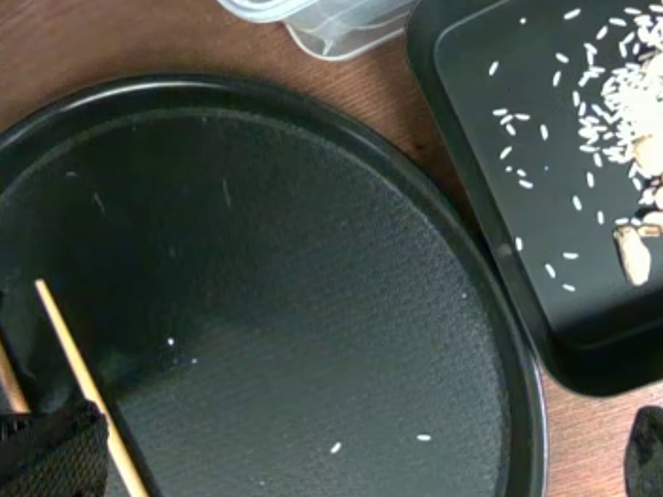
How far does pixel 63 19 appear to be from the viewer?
333 millimetres

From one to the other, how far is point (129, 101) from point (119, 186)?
4.6 centimetres

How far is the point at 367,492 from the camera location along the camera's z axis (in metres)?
0.323

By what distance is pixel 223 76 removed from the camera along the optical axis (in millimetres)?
307

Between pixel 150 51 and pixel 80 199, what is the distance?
8.9 cm

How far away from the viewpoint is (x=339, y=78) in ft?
0.985

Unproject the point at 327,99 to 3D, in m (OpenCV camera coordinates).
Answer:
(-0.002, -0.075, 0.303)

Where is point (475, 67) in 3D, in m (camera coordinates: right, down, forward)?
(0.068, -0.086, 0.282)

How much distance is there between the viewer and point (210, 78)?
0.307 metres

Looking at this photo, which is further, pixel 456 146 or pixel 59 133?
pixel 59 133

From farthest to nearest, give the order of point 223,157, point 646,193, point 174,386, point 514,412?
point 174,386
point 223,157
point 514,412
point 646,193

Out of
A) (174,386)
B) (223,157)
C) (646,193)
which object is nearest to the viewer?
(646,193)

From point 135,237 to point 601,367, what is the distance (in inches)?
9.56

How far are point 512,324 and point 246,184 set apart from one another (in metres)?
0.148

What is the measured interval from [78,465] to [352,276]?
0.224 meters

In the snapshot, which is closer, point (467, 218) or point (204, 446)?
point (467, 218)

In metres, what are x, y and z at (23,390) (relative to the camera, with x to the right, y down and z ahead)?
(-0.177, 0.081, 0.366)

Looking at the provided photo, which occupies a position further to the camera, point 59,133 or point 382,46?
point 59,133

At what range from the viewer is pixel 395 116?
296 mm

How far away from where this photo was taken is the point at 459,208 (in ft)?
0.961

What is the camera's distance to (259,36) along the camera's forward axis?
1.009 feet

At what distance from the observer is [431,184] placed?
284 millimetres

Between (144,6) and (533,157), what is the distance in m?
0.215
